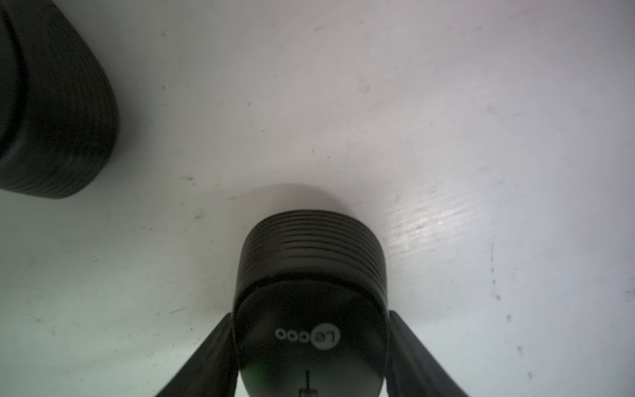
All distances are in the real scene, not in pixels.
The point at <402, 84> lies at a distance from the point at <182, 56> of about 8.2 cm.
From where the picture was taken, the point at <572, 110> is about 7.9 cm away.
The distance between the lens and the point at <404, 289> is 10.1 cm.
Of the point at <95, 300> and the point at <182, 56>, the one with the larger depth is the point at <95, 300>.
